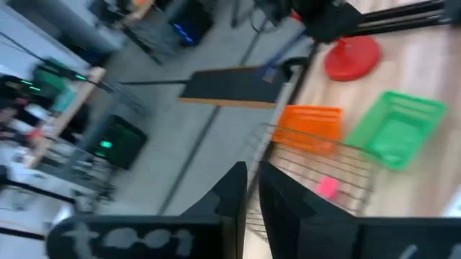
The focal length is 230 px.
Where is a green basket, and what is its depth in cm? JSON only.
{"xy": [397, 124], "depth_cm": 50.3}
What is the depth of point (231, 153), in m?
1.963
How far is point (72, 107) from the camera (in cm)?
245.3
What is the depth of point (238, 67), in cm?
256.2
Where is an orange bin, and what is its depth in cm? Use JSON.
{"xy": [314, 121], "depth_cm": 62.4}
